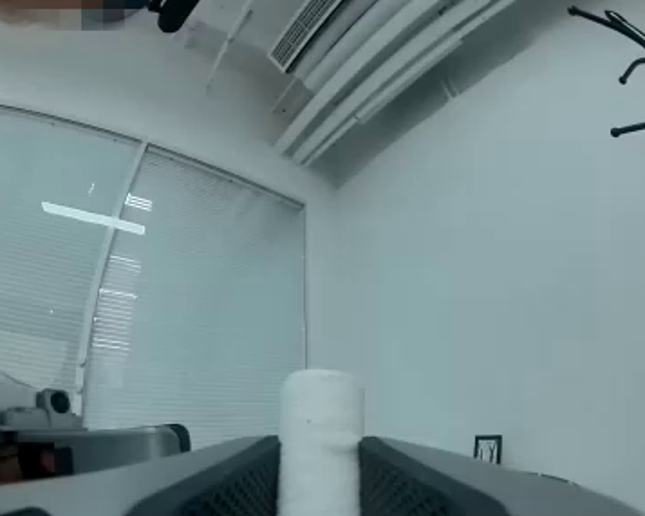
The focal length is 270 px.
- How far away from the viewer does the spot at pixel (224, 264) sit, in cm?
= 142.6
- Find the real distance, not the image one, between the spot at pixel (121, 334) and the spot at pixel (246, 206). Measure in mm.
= 1009
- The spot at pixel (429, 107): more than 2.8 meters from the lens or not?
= No
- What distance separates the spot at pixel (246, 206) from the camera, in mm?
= 1668
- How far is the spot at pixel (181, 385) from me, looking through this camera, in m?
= 1.043
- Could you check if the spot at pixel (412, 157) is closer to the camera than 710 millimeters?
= No
